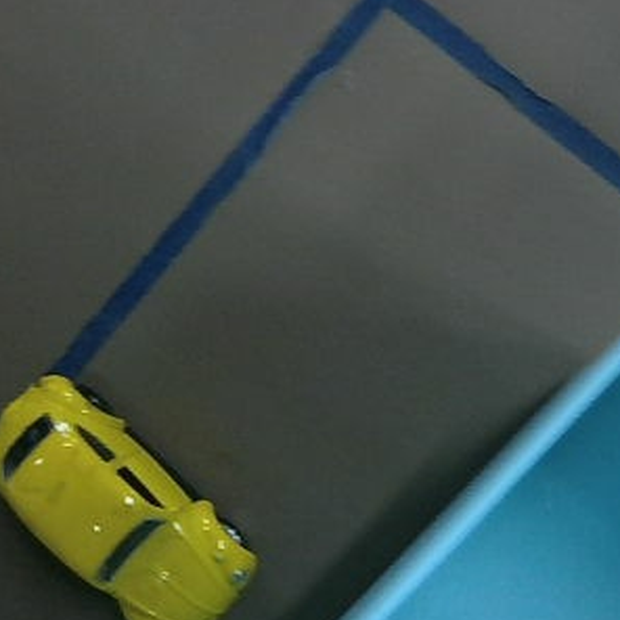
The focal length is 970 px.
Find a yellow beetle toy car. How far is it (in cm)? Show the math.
Position in the image: (86, 486)
Edge pixels: (6, 407), (221, 613)
Apparent span = √((221 − 6)² + (613 − 407)²) = 298 px
Actual span ≈ 10.5 cm
Depth = focal length × actual span / apparent span = 970 × 10.5 / 298 = 34.2 cm
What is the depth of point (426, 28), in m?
0.358
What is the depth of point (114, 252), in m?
0.369
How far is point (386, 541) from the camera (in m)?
0.351
